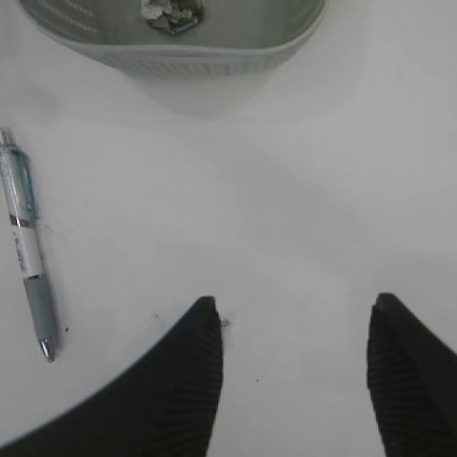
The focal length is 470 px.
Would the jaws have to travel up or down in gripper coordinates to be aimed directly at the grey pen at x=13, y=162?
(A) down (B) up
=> (A) down
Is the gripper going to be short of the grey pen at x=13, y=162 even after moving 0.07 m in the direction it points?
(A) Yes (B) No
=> (A) Yes
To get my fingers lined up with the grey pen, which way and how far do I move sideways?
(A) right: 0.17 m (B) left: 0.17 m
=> (B) left: 0.17 m
